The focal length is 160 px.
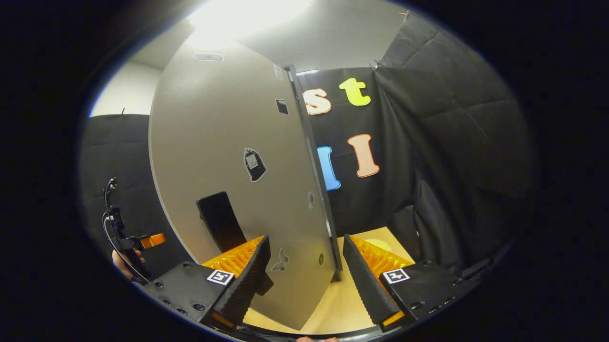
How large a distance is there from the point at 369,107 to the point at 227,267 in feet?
3.23

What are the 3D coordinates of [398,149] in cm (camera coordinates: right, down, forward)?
(54.5, -16.3, 74.5)

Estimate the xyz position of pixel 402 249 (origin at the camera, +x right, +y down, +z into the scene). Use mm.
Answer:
(411, 358, 463)

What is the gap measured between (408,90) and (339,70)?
1.614 ft

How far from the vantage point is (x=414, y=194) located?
71.0 cm

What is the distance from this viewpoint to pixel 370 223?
842 mm

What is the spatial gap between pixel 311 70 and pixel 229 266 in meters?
1.09

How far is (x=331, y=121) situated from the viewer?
0.78m

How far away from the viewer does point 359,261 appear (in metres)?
0.09

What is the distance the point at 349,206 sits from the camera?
823 millimetres

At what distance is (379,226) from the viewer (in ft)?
2.78

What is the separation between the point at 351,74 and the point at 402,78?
1.232ft

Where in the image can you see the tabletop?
(342, 296)

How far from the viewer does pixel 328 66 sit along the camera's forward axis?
760 mm

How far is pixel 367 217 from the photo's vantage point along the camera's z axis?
836mm
